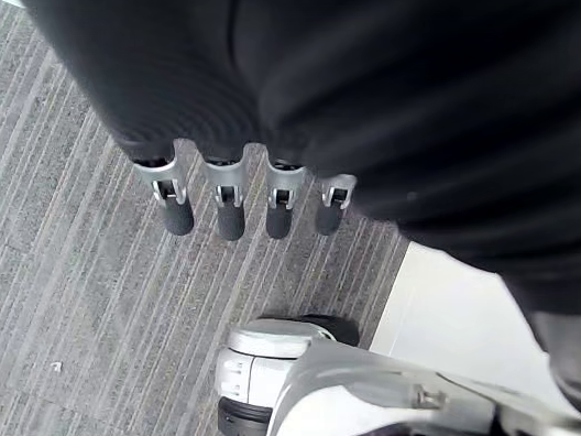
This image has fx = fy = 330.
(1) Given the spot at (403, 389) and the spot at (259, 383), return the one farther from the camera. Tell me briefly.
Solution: The spot at (259, 383), it's more distant.
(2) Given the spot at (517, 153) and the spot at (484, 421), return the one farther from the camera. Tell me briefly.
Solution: The spot at (484, 421), it's more distant.
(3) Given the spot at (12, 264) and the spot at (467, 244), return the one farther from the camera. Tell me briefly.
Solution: The spot at (12, 264), it's more distant.
